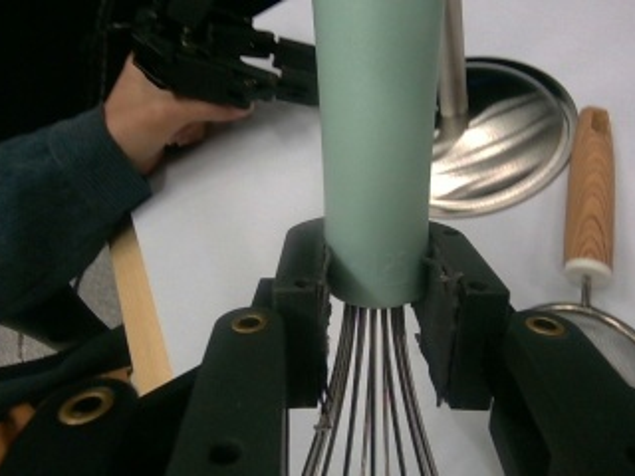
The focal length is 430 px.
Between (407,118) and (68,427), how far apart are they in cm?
7.1

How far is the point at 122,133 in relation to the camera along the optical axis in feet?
1.072

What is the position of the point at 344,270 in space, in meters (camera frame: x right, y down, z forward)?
(0.006, 0.007, 0.093)

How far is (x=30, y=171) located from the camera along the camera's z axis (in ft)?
1.033

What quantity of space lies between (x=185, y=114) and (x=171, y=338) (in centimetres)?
16.1

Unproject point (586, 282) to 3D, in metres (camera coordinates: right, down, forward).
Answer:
(0.126, 0.021, 0.197)

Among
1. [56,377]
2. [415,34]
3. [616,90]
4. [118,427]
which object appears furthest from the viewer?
[56,377]

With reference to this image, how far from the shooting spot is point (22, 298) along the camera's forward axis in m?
0.344

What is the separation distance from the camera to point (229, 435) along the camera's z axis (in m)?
0.050

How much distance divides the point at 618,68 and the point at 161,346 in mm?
350

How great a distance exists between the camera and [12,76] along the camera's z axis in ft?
3.444

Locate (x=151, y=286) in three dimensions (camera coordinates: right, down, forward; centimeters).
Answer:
(-11.7, 3.4, 30.7)

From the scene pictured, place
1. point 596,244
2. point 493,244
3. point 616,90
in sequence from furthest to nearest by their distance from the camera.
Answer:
point 616,90, point 493,244, point 596,244

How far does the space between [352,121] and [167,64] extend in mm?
251

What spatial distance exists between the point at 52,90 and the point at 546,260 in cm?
126.6

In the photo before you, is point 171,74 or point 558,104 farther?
point 171,74

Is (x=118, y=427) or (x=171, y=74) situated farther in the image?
(x=171, y=74)

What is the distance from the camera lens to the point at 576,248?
0.198m

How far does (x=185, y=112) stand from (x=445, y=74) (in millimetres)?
184

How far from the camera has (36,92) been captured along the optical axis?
3.630 ft

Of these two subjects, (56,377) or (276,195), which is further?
(56,377)

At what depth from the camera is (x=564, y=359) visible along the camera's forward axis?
0.062 m

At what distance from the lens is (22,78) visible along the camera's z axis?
1062mm
